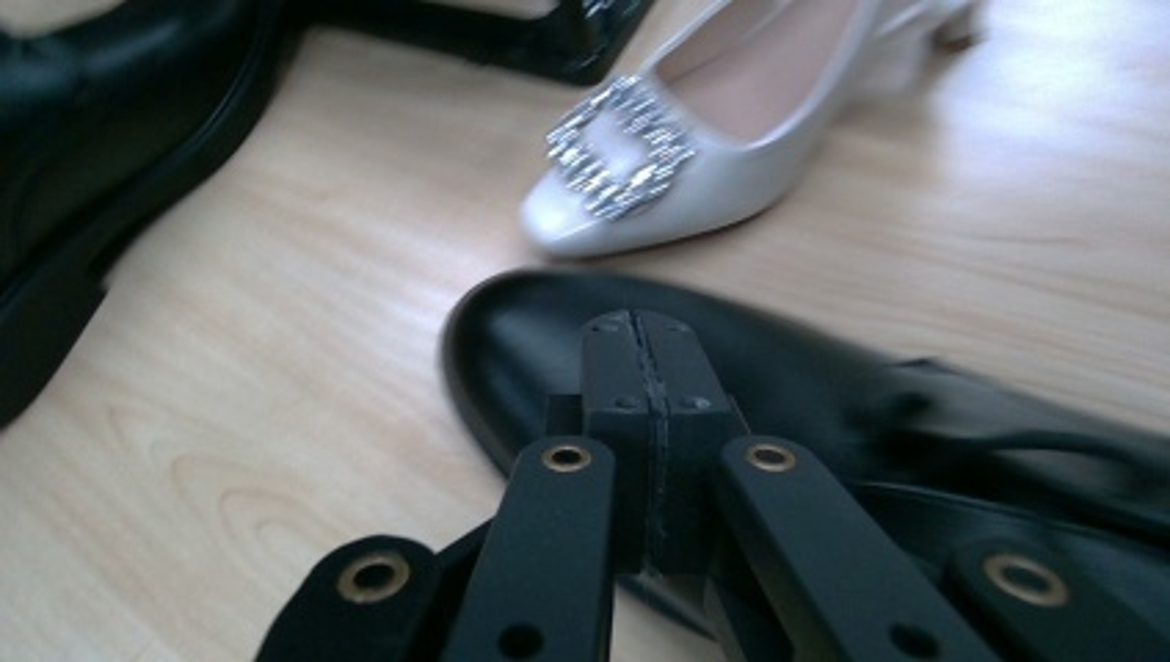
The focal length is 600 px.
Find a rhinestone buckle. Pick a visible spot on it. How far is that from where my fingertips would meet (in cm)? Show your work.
Where the fingertips would meet: at (630, 376), depth ~ 11.2 cm
Rhinestone buckle: at (619, 197), depth ~ 20.9 cm
Ahead = object depth - fingertip depth = 20.9 - 11.2 = 9.7 cm
Right of the fingertips ~ 0.4 cm
Down from the fingertips ~ -5.5 cm
Total distance = sqrt(ahead**2 + right**2 + down**2) = sqrt(9.7**2 + 0.4**2 + (-5.5)**2) = 11.2 cm
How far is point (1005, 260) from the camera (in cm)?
21.2
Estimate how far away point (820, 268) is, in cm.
22.3
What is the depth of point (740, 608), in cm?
7.2
